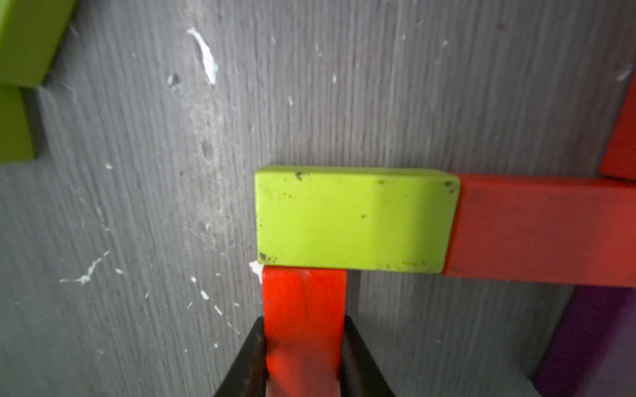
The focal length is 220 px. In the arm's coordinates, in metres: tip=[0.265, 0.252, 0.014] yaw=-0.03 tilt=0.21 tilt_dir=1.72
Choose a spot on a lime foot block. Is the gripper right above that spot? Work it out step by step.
Lime foot block: pixel (343, 218)
Spot straight below the gripper: (307, 326)
Offset right in the image ≈ 0.010 m
Offset up in the image ≈ 0.051 m
Image right, in the arm's axes = (cos(yaw), sin(yaw)) = (cos(-0.03), sin(-0.03)) = (1.000, -0.030)
Image up, in the arm's axes = (-sin(yaw), cos(yaw)) = (0.030, 1.000)
Move = offset right × image right + offset up × image up = 0.010 × (1.000, -0.030) + 0.051 × (0.030, 1.000) = (0.012, 0.051) m
Goal = tip + move = (0.265, 0.252) + (0.012, 0.051) = (0.277, 0.303) m
Distance to move = √(0.012² + 0.051²) = 0.052 m
Lined up (within 0.02 m)? 0.052 ≥ 0.02, so no
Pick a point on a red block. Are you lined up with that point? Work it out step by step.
Red block: pixel (303, 294)
Spot straight below the gripper: (307, 326)
Offset right in the image ≈ -0.001 m
Offset up in the image ≈ 0.027 m
Image right, in the arm's axes = (cos(yaw), sin(yaw)) = (cos(-0.03), sin(-0.03)) = (1.000, -0.030)
Image up, in the arm's axes = (-sin(yaw), cos(yaw)) = (0.030, 1.000)
Move = offset right × image right + offset up × image up = -0.001 × (1.000, -0.030) + 0.027 × (0.030, 1.000) = (0.000, 0.027) m
Goal = tip + move = (0.265, 0.252) + (0.000, 0.027) = (0.265, 0.279) m
Distance to move = √(0.000² + 0.027²) = 0.027 m
Lined up (within 0.02 m)? 0.027 ≥ 0.02, so no
